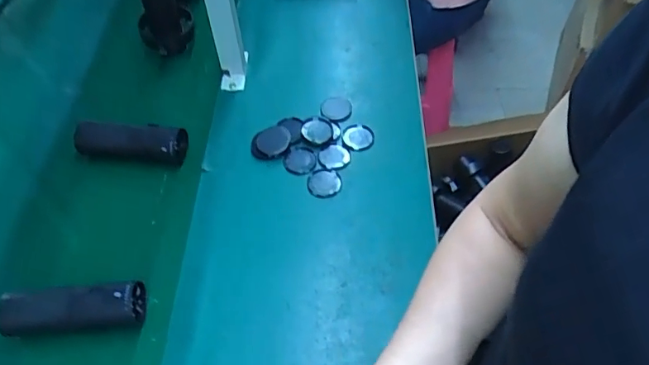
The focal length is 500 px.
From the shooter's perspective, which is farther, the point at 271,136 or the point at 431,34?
the point at 431,34

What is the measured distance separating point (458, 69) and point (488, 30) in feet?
0.527

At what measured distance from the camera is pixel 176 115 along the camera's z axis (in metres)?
1.020

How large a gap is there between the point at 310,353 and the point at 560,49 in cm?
202.0

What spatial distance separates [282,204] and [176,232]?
0.785 meters

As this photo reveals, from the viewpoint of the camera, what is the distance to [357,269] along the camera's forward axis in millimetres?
657

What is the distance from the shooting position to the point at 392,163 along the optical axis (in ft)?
2.542

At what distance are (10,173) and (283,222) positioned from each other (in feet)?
2.770

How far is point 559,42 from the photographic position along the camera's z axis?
6.987 ft

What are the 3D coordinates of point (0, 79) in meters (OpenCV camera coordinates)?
(-0.783, -0.249, 1.210)

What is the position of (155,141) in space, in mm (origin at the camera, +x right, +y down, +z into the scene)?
(-246, -60, 731)

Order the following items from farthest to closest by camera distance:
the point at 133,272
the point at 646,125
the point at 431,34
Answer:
the point at 133,272, the point at 431,34, the point at 646,125

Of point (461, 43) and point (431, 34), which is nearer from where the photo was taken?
point (431, 34)

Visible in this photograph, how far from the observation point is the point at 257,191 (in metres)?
0.739

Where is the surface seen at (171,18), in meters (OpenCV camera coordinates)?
(-0.277, -0.298, 0.908)

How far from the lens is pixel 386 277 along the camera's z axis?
2.135 ft

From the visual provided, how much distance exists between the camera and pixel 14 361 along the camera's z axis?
58.4cm

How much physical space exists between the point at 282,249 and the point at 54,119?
903mm

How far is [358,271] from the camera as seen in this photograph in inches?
25.82

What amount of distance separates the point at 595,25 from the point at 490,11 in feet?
1.139

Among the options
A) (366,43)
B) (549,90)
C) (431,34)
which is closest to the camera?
(366,43)

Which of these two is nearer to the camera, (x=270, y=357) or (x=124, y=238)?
(x=270, y=357)

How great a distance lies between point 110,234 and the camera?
1.377m
